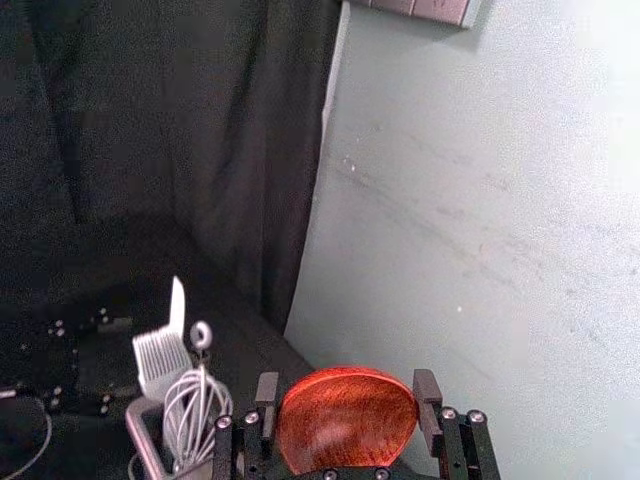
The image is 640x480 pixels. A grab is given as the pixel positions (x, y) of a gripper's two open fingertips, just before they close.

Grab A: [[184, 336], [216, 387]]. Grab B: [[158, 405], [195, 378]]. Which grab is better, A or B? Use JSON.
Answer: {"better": "A", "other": "misses"}

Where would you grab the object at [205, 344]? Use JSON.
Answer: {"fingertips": [[178, 369], [219, 351]]}

